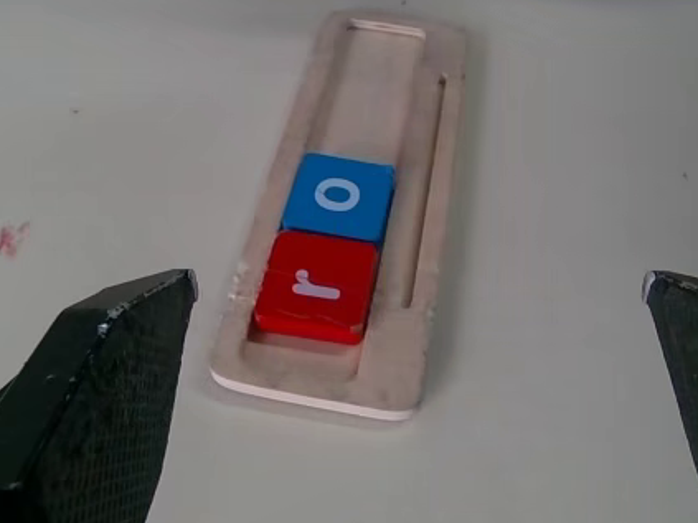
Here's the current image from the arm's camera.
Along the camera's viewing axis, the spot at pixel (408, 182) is 8.5 inches out.
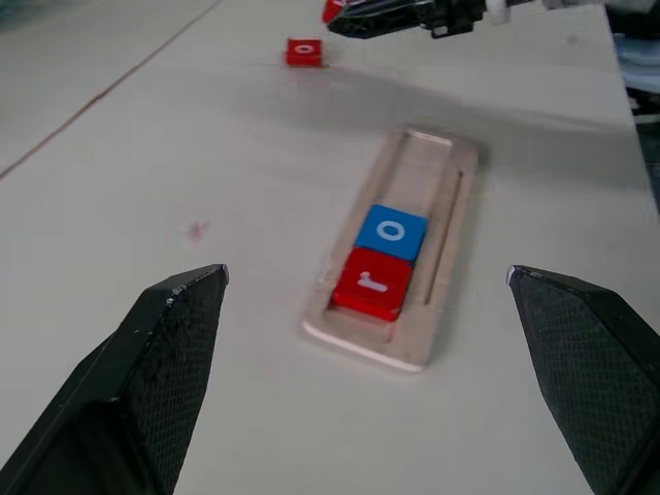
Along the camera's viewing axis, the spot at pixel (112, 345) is 2.5 inches out.
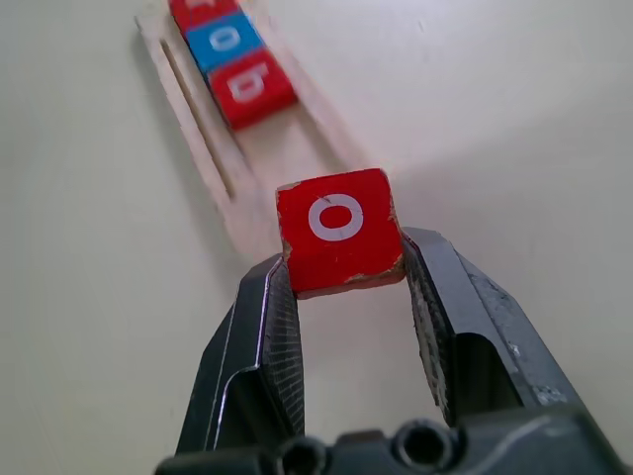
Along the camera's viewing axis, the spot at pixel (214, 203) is 5.8 inches out.
